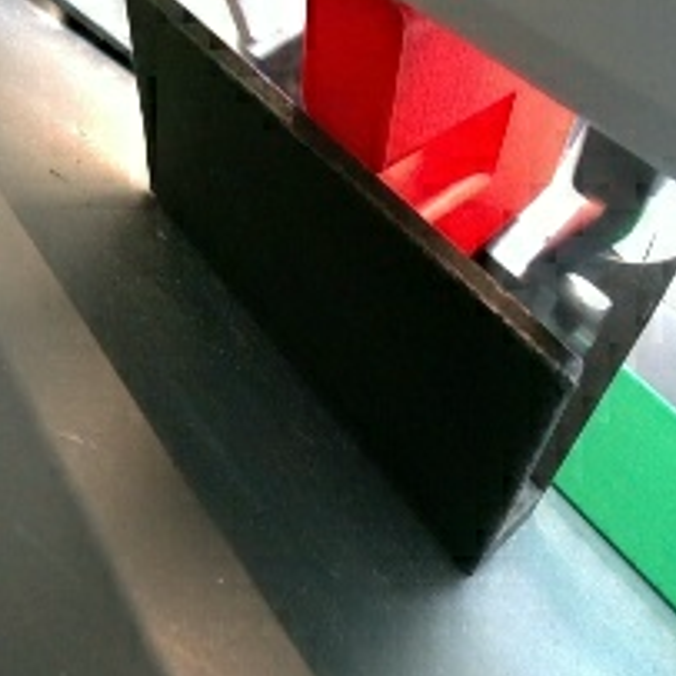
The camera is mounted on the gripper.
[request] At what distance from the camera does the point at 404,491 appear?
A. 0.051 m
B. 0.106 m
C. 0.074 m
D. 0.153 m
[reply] B. 0.106 m
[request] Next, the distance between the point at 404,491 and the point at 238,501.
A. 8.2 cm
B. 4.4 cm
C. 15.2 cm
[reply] B. 4.4 cm
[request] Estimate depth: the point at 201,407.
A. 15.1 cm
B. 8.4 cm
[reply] B. 8.4 cm
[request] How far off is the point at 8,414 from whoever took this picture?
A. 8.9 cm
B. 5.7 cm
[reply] B. 5.7 cm
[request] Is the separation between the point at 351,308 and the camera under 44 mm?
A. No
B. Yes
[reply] A. No
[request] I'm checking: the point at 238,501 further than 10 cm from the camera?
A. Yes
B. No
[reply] B. No
